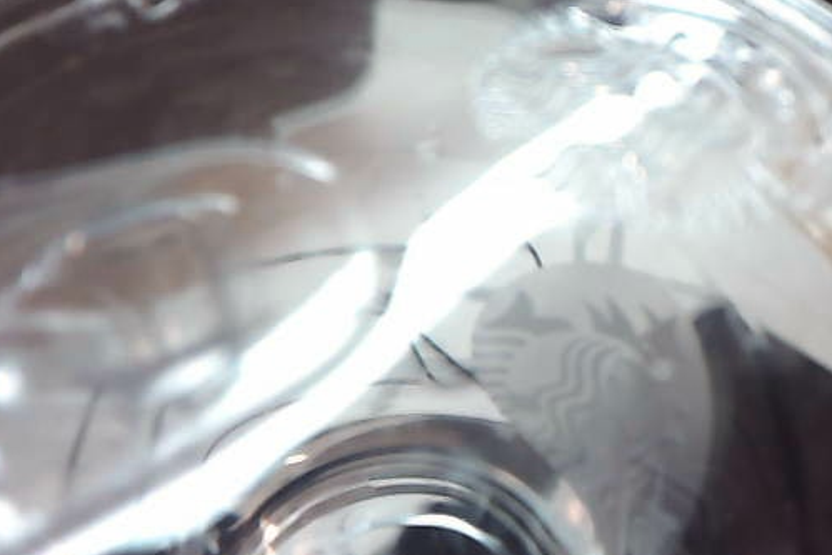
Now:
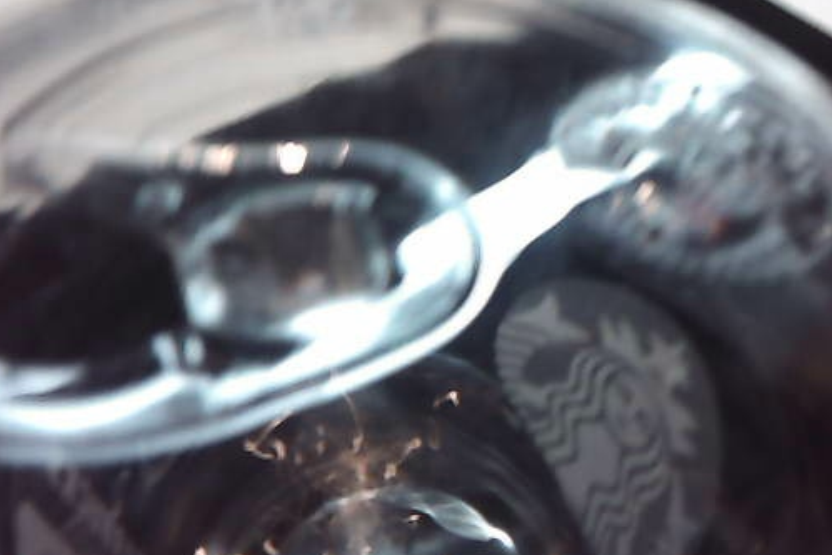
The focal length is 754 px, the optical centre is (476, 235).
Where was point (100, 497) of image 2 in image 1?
out of view
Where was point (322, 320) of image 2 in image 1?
out of view
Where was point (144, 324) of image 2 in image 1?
out of view
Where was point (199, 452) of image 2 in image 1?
out of view
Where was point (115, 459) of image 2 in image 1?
out of view
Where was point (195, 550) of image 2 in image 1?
out of view
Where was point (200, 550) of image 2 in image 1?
out of view
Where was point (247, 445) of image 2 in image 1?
out of view
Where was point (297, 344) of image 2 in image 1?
out of view
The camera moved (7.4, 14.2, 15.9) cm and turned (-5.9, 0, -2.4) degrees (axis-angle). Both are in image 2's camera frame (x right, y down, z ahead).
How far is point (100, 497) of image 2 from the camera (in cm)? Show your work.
In image 1: out of view, so can't triangulate
Depth by eye ≈ 16.2 cm
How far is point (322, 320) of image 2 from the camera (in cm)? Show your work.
In image 1: out of view, so can't triangulate
Depth by eye ≈ 19.9 cm
